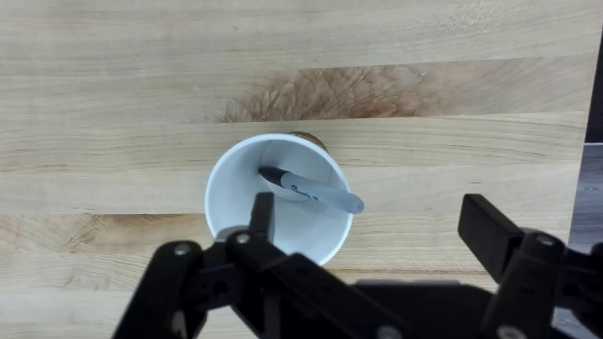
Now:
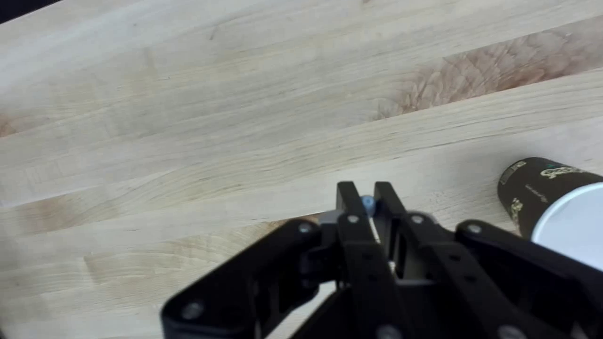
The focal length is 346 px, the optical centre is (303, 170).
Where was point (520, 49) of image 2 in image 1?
[376, 78]
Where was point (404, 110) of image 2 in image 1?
[253, 118]
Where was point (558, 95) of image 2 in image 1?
[407, 135]
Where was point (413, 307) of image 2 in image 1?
on the gripper
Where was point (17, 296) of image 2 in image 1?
out of view
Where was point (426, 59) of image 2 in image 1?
[281, 67]
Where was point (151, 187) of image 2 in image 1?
out of view
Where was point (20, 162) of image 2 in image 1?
out of view
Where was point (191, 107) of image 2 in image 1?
[15, 62]
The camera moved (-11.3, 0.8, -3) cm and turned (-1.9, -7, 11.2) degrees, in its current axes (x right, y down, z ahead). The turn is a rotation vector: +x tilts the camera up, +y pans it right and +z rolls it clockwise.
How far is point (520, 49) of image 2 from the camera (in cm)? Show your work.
In image 1: (376, 78)
Lens distortion: small
With the camera's turn undone = (376, 78) rotated by (1.9, 7, -11.2) degrees = (401, 45)
Parallax in x = 401 - 520 = -119 px
Pixels from centre = 401 - 303 = 98 px
Depth = (focal length × move right - pixels from centre × move ahead) / parallax = (346 × (-11.3) - 98 × (-3)) / (-119) = (-3909.8 - (-294)) / (-119) = -3615.8 / (-119) = 30.4 cm
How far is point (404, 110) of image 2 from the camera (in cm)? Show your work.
In image 1: (253, 118)
Lens distortion: small
With the camera's turn undone = (253, 118) rotated by (1.9, 7, -11.2) degrees = (285, 114)
Parallax in x = 285 - 404 = -119 px
Pixels from centre = 285 - 303 = -18 px
Depth = (focal length × move right - pixels from centre × move ahead) / parallax = (346 × (-11.3) - (-18) × (-3)) / (-119) = (-3909.8 - 54) / (-119) = -3963.8 / (-119) = 33.3 cm
